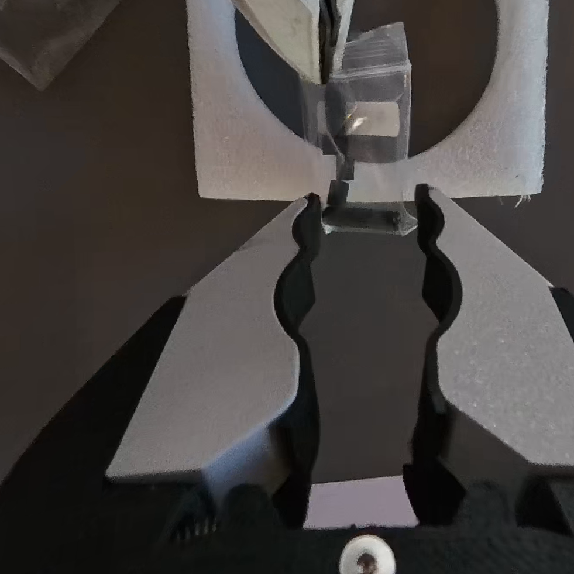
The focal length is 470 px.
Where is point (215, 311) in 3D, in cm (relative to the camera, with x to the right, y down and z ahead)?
(-1.2, 0.4, 9.5)

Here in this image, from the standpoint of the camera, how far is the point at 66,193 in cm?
17.1

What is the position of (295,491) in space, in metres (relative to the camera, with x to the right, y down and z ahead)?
(0.006, 0.076, 0.191)

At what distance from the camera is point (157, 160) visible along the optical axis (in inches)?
6.56

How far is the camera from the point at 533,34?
0.443 feet

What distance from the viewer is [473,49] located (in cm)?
14.9

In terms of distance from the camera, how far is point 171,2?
0.154 metres

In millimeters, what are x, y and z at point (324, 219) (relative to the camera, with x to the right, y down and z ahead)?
(14, -23, 152)

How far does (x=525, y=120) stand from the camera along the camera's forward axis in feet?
0.465

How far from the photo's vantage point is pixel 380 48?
0.128 meters

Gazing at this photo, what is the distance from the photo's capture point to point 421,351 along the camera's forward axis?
17.7cm

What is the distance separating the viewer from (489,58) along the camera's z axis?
149 millimetres

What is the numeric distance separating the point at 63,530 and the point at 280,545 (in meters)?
0.028
